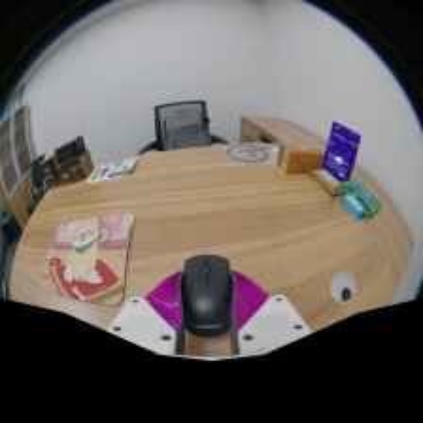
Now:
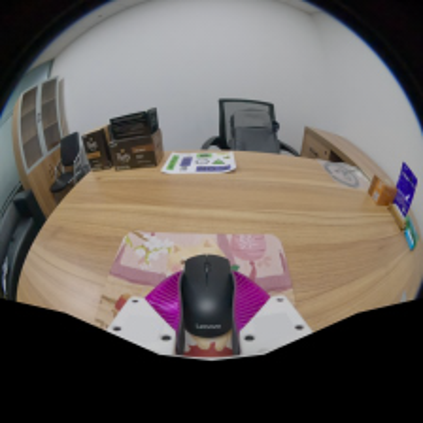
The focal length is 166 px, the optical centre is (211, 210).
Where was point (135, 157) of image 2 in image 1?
[72, 175]
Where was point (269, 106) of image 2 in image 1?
[201, 104]
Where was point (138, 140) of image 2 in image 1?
[72, 162]
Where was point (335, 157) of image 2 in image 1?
[264, 139]
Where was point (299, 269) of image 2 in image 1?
[142, 235]
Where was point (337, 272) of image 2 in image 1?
[178, 239]
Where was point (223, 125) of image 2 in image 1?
[159, 129]
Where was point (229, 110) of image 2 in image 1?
[163, 115]
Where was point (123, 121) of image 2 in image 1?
[62, 150]
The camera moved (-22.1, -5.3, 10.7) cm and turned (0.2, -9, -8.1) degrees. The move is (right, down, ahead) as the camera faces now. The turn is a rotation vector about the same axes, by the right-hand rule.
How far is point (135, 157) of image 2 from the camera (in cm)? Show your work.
Same point in image 1: (72, 175)
Lens distortion: too large to triangulate
Depth ≈ 42.9 cm
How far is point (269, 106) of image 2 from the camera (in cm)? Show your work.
Same point in image 1: (201, 104)
Lens distortion: too large to triangulate
Depth ≈ 101.1 cm
